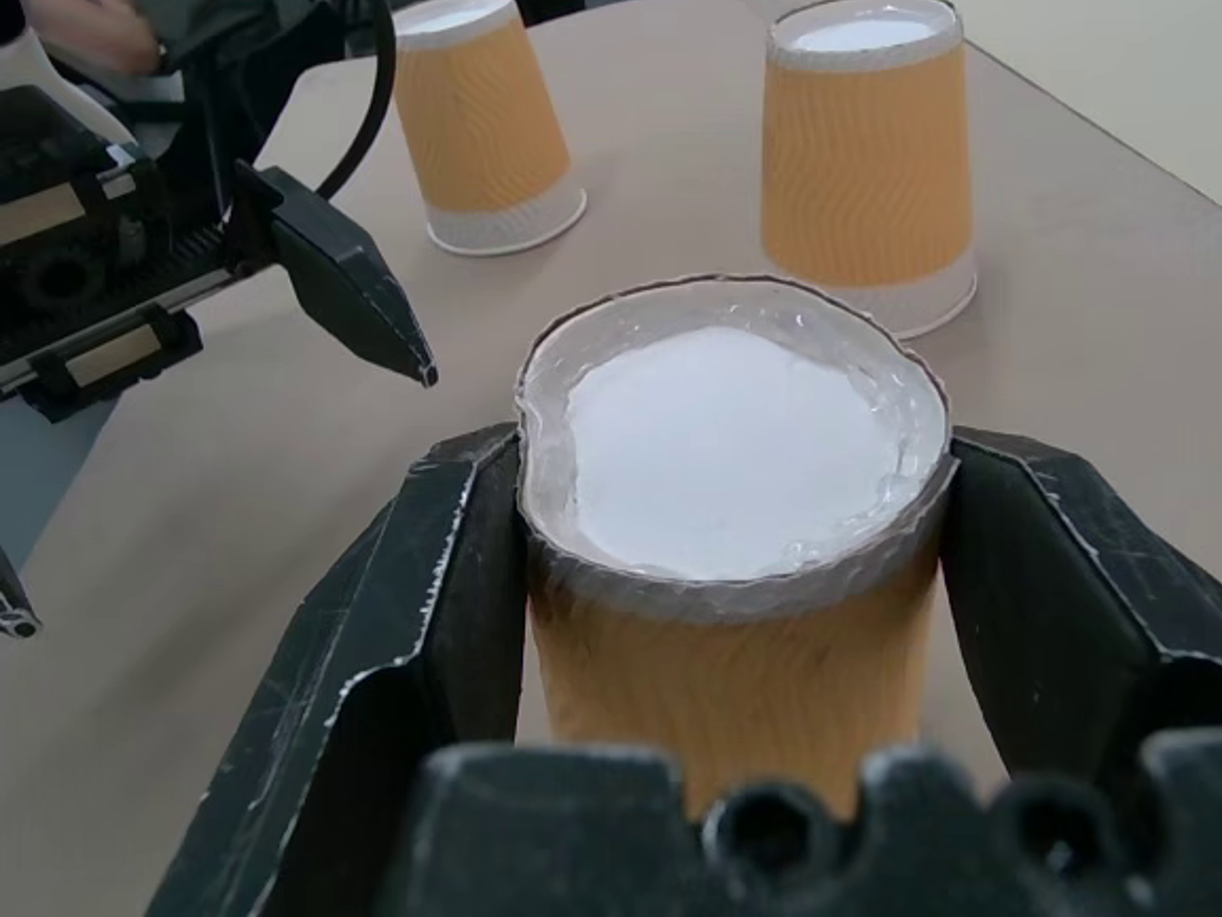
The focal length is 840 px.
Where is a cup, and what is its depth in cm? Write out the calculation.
Position in the image: (500, 191)
Edge pixels: (408, 141), (552, 106)
Span in pixels = √((552 - 408)² + (141 - 106)²) = 148 px
Real span ≈ 6.1 cm
Depth = focal length · real span / span in pixels = 840 · 6.1 / 148 = 34.6 cm
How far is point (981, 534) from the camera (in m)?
0.090
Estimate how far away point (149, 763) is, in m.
0.180
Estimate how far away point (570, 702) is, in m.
0.102
